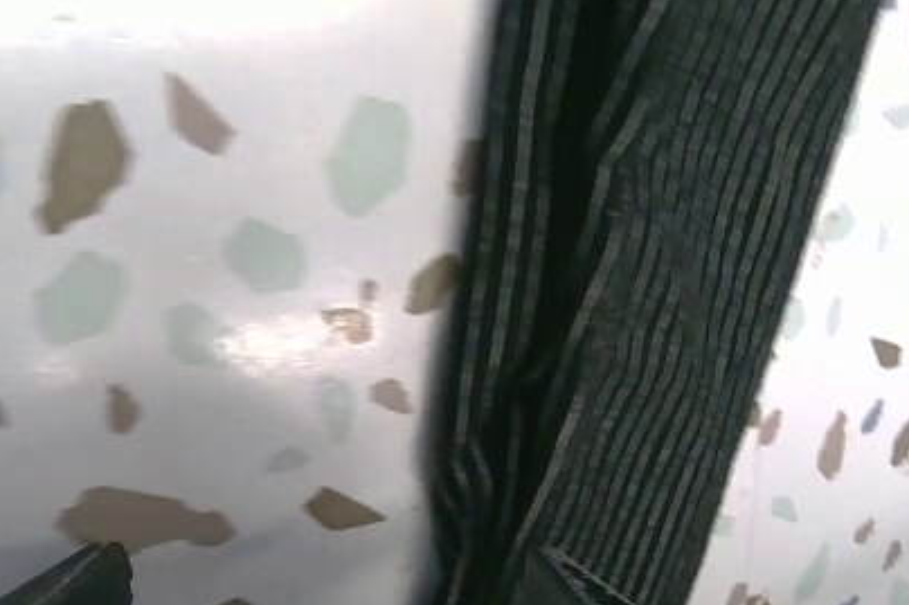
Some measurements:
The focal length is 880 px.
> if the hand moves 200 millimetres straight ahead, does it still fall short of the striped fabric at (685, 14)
no
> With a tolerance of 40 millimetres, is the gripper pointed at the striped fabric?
no
